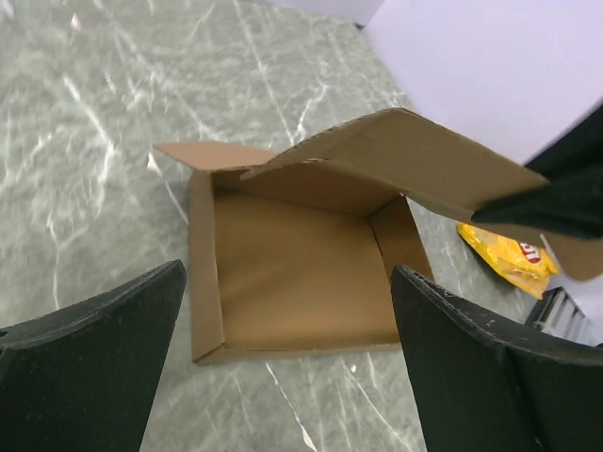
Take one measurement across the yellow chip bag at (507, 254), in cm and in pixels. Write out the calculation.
Actual size ≈ 17.5 cm
Edge pixels: (458, 225), (549, 279)
Size in the image = √((549 − 458)² + (279 − 225)²) = 106 px
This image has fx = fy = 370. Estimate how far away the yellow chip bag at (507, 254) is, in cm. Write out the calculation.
Depth = focal length × actual size ÷ size in the image = 370 × 17.5 ÷ 106 = 61.1 cm
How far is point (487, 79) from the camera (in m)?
0.714
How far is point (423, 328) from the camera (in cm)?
11.0
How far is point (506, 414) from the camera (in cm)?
6.6
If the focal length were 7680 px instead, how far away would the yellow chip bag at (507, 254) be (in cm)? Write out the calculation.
Depth = focal length × actual size ÷ size in the image = 7680 × 17.5 ÷ 106 = 1267.9 cm
